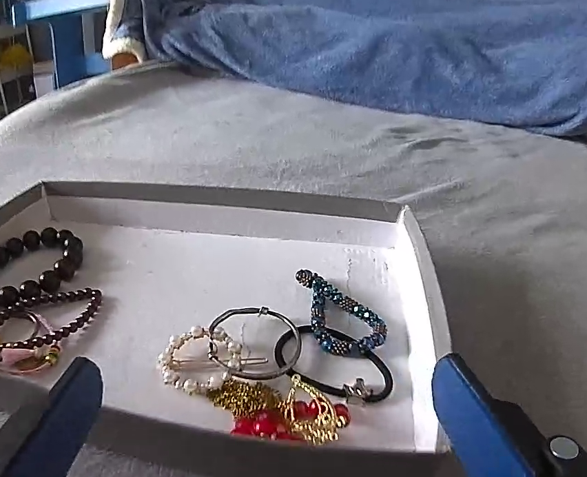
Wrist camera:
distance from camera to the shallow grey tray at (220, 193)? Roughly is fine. 297 mm.
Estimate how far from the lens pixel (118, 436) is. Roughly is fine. 139 mm.
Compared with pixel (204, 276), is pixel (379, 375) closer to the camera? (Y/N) Y.
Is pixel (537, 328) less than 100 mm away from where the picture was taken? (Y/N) N.
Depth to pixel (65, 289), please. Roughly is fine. 243 mm.
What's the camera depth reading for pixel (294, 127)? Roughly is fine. 566 mm.
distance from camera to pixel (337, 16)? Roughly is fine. 864 mm.
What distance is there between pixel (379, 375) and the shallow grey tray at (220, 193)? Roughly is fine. 169 mm.
